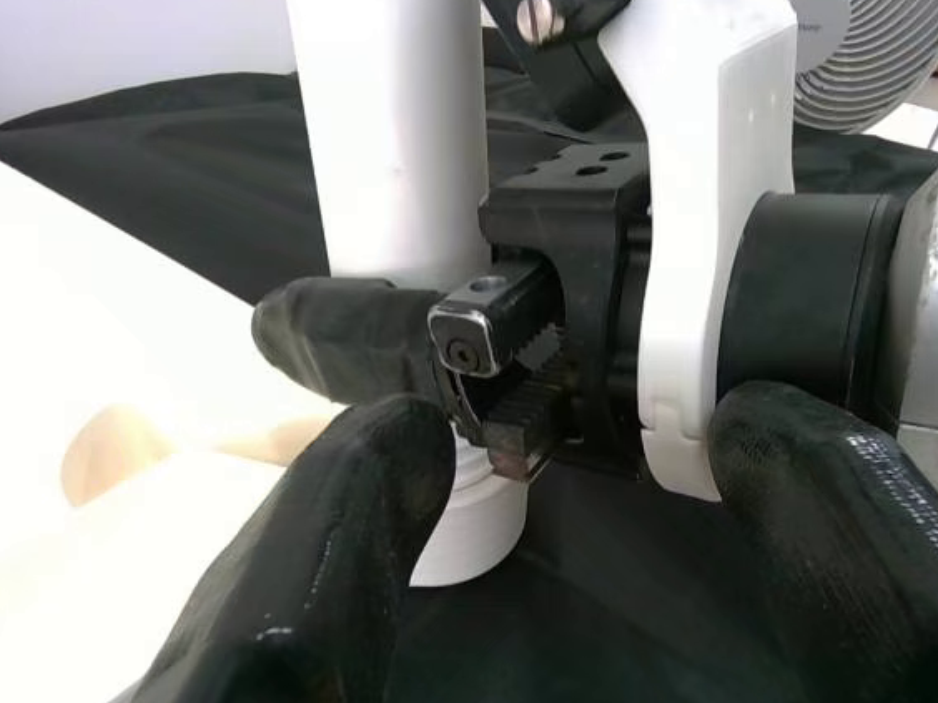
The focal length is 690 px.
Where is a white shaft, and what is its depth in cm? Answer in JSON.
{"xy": [390, 54], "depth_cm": 13.1}
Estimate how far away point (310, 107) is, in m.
0.145
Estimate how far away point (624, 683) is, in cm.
19.4
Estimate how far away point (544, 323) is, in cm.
11.9
